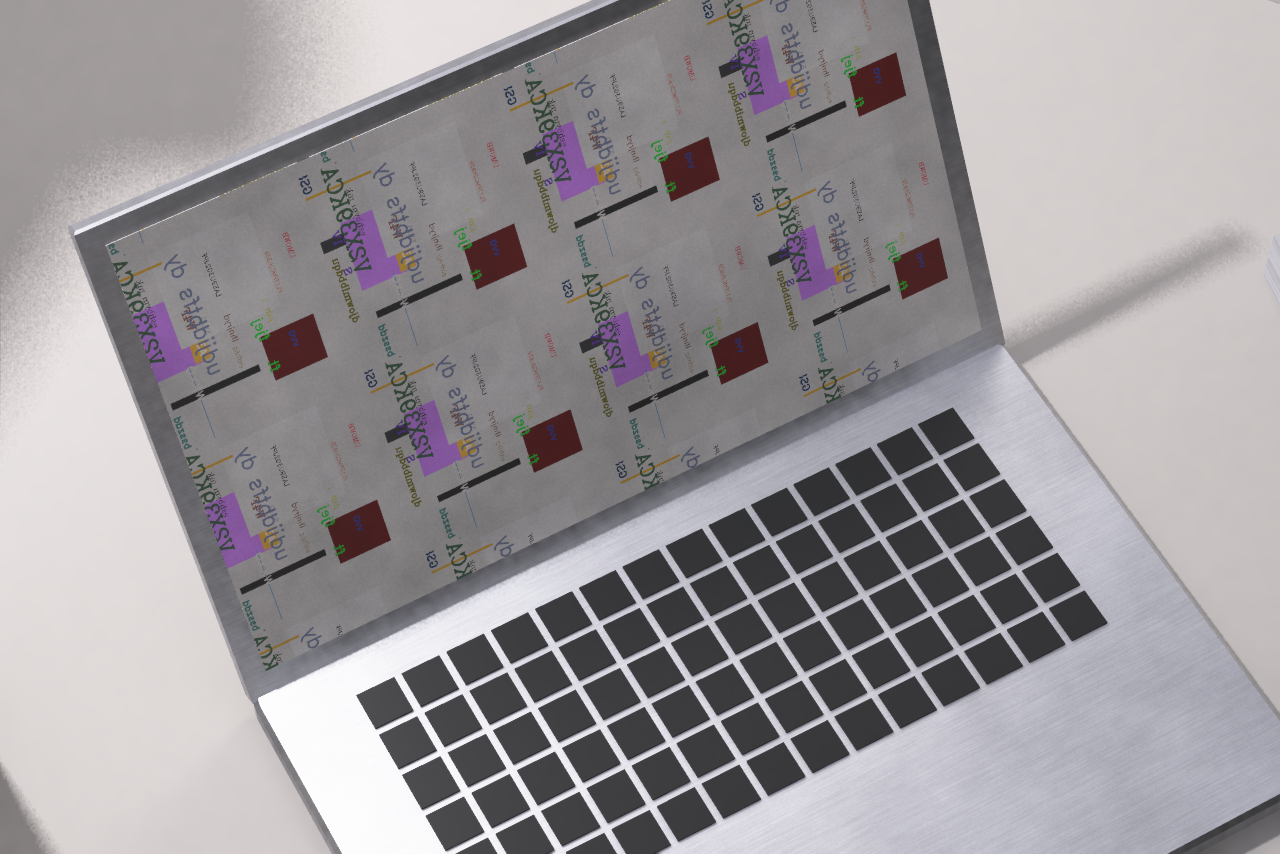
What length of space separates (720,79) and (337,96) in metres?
0.244

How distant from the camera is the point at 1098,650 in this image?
1.269m

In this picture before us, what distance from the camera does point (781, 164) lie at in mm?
1267

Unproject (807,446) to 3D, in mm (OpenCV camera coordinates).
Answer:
(66, 8, 1318)

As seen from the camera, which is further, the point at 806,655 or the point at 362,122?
the point at 806,655

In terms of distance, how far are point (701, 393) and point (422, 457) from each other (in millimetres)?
115

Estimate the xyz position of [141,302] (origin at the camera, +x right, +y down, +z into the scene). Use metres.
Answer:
(-0.175, -0.044, 1.176)

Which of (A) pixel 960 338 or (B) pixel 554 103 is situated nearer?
(B) pixel 554 103

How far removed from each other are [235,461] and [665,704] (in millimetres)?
185

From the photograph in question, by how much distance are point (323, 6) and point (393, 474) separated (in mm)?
291

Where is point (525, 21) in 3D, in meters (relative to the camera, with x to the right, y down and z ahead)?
(-0.049, -0.175, 1.448)

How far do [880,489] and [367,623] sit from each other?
20.7 cm

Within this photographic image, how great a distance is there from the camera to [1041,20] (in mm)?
1448

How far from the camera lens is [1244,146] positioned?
1.411 m

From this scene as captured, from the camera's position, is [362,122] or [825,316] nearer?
[362,122]

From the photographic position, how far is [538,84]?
1210mm

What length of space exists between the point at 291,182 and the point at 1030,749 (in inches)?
13.53

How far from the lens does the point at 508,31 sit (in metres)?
1.445

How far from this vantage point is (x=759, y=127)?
1.256 m

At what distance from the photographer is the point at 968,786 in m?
1.239

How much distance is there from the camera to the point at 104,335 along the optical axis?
1362mm
